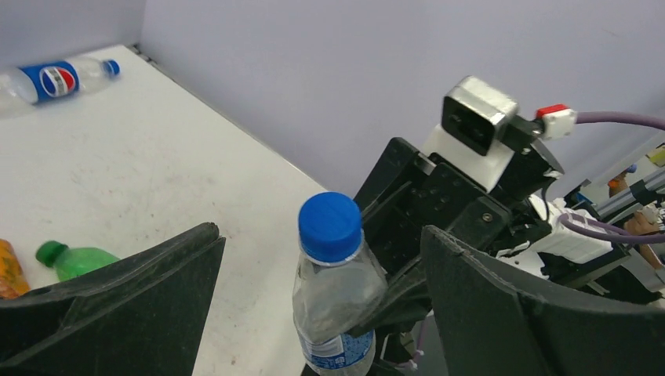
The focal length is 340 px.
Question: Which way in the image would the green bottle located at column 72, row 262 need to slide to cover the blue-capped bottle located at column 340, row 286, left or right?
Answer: right

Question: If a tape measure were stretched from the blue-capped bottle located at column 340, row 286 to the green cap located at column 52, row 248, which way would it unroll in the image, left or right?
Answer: left

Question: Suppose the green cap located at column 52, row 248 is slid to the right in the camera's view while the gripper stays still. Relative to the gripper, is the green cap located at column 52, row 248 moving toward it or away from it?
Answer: toward it

